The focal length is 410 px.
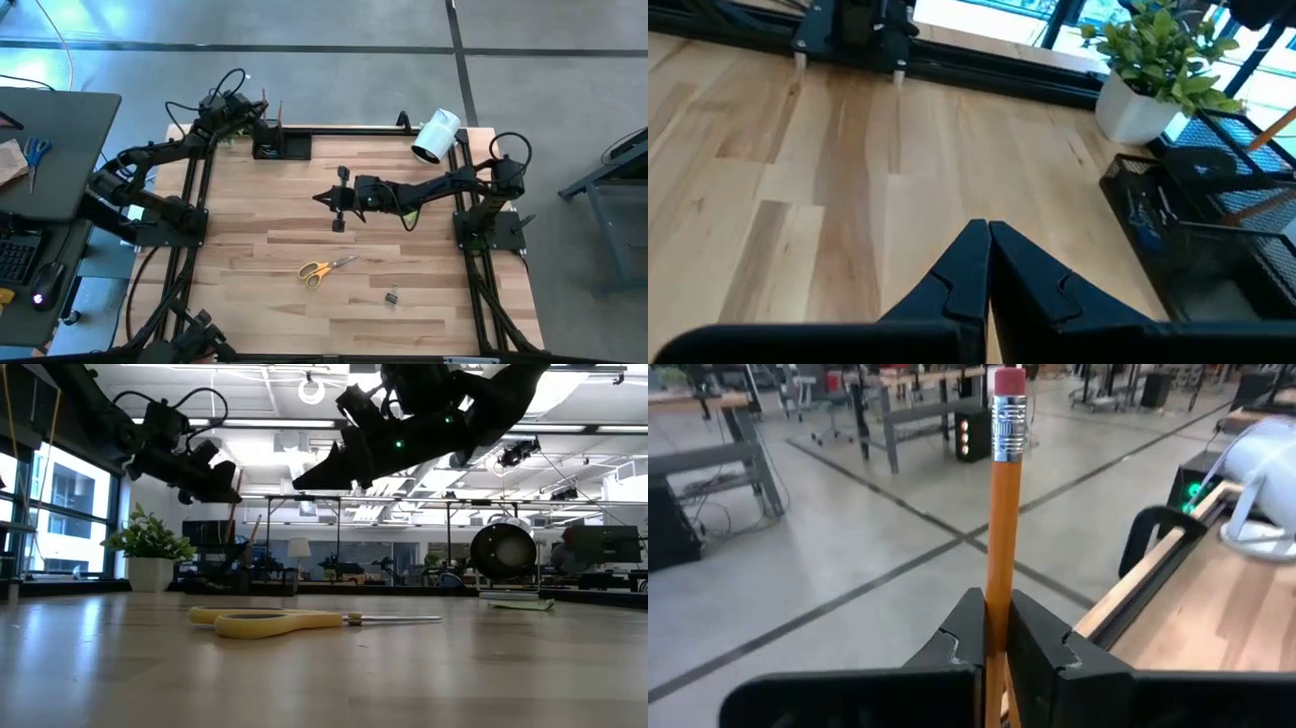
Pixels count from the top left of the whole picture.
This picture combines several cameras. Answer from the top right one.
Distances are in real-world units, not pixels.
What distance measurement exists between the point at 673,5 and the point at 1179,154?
55.0 centimetres

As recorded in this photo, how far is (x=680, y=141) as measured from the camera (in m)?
0.30

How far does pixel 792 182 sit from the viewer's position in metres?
0.31

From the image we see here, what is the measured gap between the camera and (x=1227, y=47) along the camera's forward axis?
44.9cm

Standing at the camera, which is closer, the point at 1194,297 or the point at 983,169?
the point at 1194,297

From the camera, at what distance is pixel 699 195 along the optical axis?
0.899 ft

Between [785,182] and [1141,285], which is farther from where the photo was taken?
[1141,285]

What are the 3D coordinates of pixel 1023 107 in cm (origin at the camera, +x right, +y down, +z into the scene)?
(6.3, -9.1, 50.2)

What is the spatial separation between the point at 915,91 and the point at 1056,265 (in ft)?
1.33

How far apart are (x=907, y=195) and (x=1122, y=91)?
280 millimetres

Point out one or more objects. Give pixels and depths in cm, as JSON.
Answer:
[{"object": "white pot", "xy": [1131, 112], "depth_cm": 46.0}]

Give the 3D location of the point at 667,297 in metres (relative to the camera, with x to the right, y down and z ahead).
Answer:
(-0.168, 0.064, 0.220)

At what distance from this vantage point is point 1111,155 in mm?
472

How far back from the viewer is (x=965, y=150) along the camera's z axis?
1.323 ft

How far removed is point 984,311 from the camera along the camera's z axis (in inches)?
2.52

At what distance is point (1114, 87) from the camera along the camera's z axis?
0.48 m

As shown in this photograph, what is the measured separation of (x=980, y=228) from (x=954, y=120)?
34.6 centimetres

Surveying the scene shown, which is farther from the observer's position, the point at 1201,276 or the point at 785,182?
the point at 1201,276
